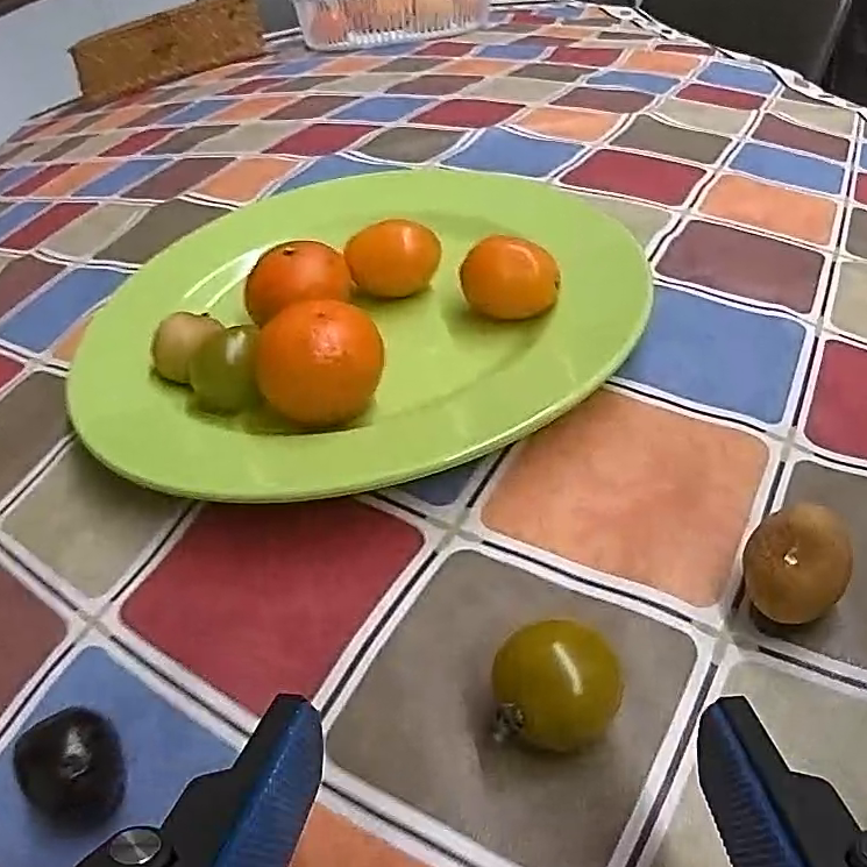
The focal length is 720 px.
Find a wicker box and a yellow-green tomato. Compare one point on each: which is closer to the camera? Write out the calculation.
Wicker box: at (184, 41), depth: about 68.1 cm
Yellow-green tomato: at (553, 670), depth: about 13.7 cm
Depths: 13.7 < 68.1
Answer: yellow-green tomato
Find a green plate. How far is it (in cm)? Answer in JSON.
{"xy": [469, 382], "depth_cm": 22.5}
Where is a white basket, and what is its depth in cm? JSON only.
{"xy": [404, 4], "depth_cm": 65.7}
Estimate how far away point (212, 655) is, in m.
0.167
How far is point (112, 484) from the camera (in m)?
0.211
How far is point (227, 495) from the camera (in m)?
0.176
